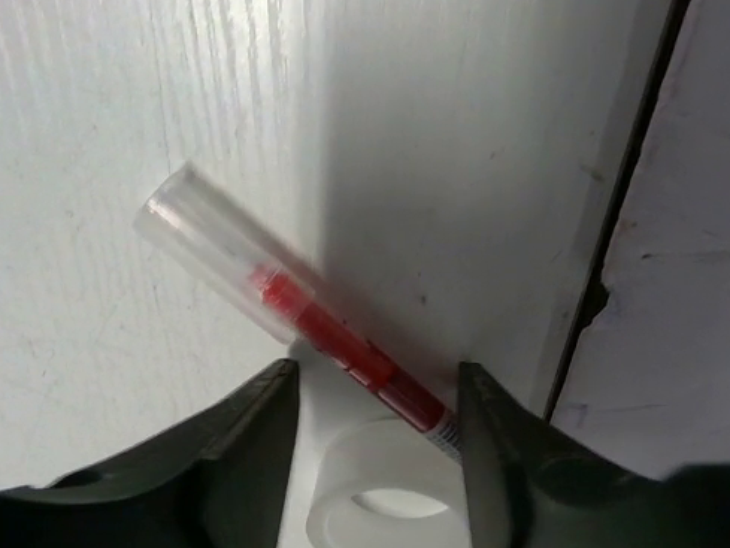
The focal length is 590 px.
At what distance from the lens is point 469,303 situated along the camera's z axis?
5.40 inches

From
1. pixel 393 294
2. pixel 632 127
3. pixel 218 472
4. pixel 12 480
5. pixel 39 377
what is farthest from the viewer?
pixel 12 480

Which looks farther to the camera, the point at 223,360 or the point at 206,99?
the point at 223,360

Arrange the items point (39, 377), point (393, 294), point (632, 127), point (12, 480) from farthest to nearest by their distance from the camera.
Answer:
point (12, 480), point (39, 377), point (393, 294), point (632, 127)

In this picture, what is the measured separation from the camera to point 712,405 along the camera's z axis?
0.466 ft

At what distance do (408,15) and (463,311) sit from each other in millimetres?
65

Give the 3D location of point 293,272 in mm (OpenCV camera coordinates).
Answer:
(-17, 0, 138)

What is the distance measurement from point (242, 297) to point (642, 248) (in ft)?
0.303

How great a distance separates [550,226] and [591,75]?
3.1cm

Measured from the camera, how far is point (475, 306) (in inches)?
5.40

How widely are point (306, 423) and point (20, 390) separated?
84mm

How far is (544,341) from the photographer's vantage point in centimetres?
14.0

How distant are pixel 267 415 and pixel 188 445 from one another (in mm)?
27

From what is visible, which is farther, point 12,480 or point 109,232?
point 12,480

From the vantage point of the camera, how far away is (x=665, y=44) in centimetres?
10.3

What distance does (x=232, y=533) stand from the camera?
9.2 centimetres

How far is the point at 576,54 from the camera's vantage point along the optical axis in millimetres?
106

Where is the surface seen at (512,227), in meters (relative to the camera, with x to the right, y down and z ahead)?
(0.032, -0.010, 0.126)

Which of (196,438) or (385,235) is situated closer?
(196,438)

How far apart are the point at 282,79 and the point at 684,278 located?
0.310 ft

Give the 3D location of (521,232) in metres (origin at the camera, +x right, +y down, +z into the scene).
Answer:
(0.034, -0.009, 0.126)

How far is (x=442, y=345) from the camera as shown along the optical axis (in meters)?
0.144

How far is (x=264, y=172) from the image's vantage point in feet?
0.415
